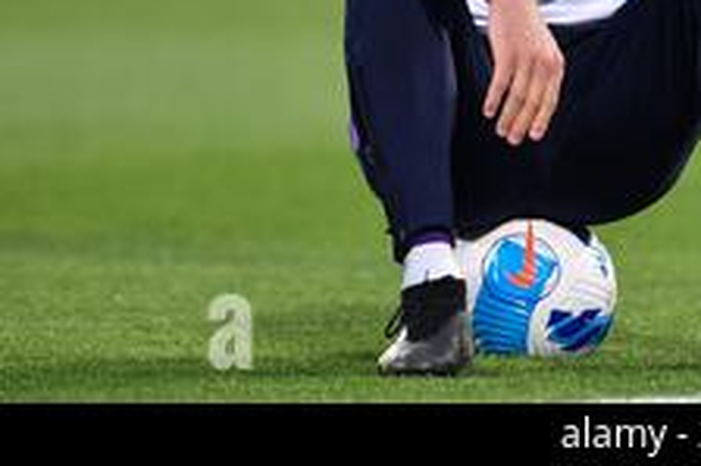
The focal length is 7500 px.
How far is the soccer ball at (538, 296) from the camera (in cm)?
1317.2
